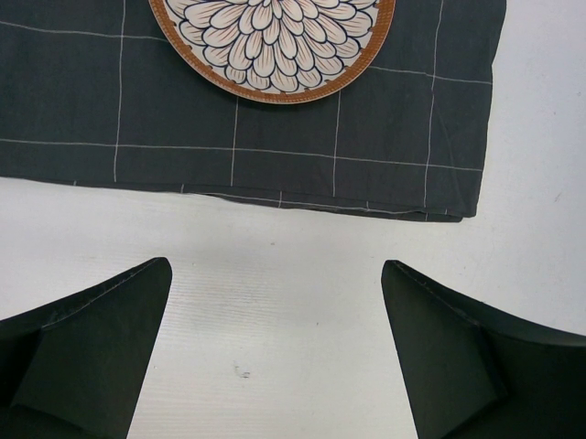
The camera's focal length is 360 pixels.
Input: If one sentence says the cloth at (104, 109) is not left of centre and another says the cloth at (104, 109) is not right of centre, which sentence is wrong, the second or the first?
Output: The first.
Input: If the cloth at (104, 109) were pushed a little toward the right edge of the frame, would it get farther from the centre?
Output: No.
